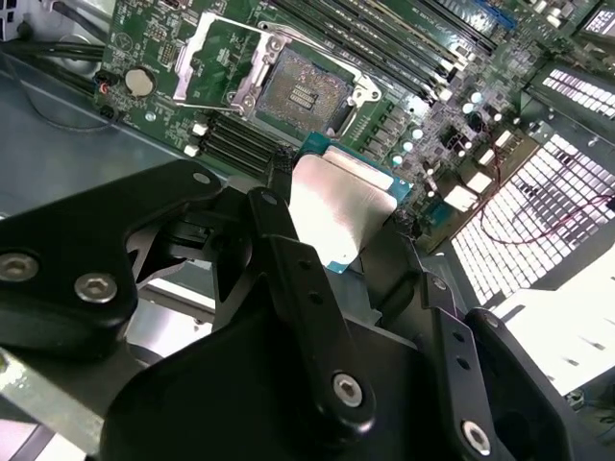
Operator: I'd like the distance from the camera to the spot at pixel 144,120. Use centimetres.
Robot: 30.7
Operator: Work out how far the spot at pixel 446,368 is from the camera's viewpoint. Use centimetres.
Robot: 7.9
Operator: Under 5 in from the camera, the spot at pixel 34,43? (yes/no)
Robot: No
